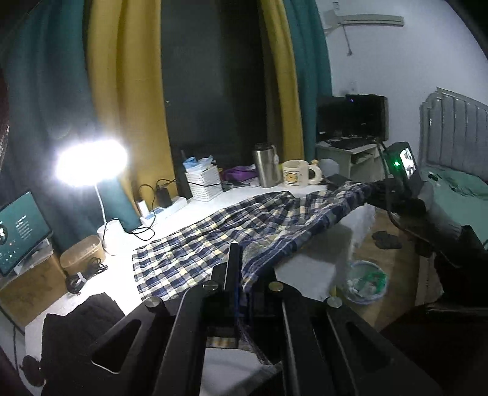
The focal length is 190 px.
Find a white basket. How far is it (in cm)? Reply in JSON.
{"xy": [209, 176], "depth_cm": 67.7}
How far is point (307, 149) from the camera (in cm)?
106.7
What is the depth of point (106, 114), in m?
0.368
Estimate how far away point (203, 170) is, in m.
0.650
